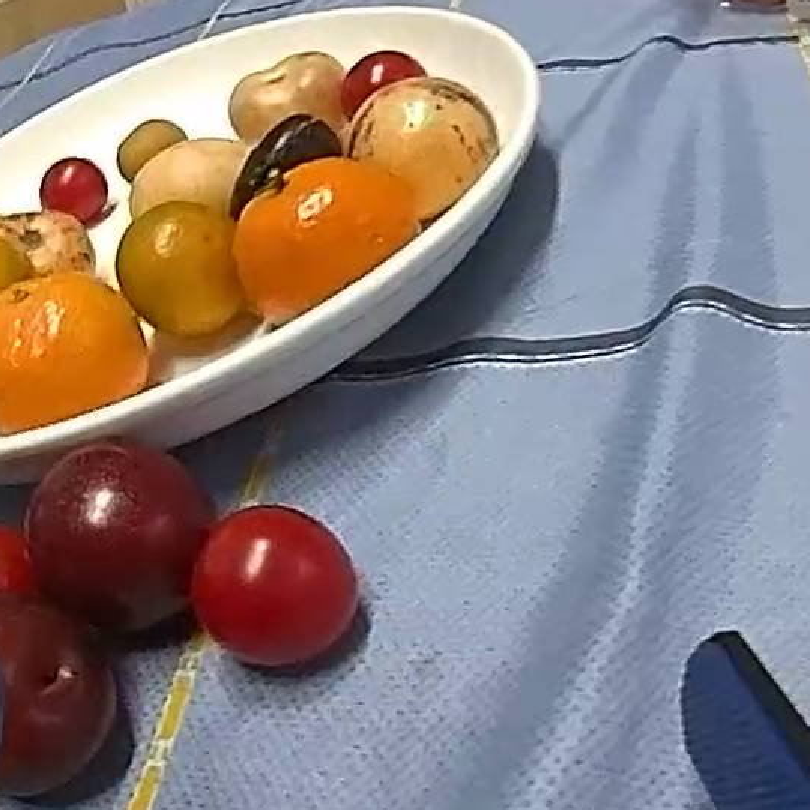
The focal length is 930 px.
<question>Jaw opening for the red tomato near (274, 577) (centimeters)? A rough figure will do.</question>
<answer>3 centimeters.</answer>
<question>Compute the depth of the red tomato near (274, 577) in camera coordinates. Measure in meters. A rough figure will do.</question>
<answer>0.17 meters.</answer>
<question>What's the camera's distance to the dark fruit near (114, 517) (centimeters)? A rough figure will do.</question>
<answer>18 centimeters.</answer>
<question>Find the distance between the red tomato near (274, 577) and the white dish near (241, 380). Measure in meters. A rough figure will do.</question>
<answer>0.05 meters.</answer>
